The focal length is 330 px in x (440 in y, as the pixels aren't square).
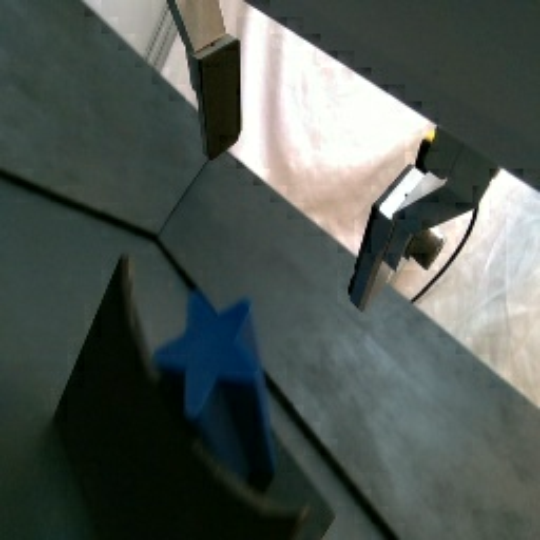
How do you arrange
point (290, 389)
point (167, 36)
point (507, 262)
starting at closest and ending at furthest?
point (290, 389) < point (507, 262) < point (167, 36)

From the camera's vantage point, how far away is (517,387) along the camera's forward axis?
1.232ft

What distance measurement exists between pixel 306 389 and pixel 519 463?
0.689 ft

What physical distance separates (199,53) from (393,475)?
0.311 metres

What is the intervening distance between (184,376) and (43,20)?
0.408m

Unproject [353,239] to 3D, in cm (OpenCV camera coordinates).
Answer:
(15.8, -4.4, 58.1)

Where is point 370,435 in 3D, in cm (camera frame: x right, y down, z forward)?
(10.6, 12.2, 32.8)

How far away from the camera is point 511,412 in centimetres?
34.7

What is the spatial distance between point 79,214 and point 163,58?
0.649 m

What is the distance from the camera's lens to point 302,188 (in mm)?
649

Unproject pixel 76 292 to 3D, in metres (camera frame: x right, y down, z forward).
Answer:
(-0.151, 0.012, 0.265)

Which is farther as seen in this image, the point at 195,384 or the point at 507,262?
the point at 507,262

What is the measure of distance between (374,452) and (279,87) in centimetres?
59.6

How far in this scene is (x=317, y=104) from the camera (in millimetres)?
668

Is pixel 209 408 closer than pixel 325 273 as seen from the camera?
Yes

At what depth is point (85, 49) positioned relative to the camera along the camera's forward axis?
0.412 m

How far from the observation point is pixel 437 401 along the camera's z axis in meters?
0.350

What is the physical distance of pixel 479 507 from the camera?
0.294 m

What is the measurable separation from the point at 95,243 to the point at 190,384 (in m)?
0.284

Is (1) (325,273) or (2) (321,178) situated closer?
(1) (325,273)

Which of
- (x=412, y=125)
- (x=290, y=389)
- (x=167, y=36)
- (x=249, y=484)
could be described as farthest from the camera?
(x=167, y=36)

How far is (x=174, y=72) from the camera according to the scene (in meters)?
0.893

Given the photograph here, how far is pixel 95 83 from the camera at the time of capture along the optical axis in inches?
16.53
